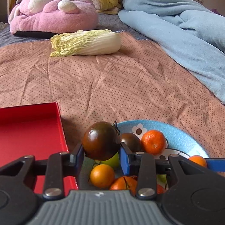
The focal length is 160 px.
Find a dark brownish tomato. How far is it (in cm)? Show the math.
Pixel: (101, 141)
Edges: (94, 123), (107, 159)
Apparent span = √((107 - 94)² + (159 - 123)²) = 38 px
Actual span ≈ 3.4 cm
Distance = focal length × actual span / apparent span = 160 × 3.4 / 38 = 14.3 cm
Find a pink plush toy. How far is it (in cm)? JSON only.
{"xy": [53, 12], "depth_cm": 48.0}
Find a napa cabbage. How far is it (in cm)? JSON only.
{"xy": [86, 43], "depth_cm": 42.3}
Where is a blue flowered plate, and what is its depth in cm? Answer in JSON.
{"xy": [181, 135], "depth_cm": 24.4}
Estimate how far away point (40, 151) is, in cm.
21.7
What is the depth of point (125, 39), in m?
0.531
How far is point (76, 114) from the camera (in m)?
0.278
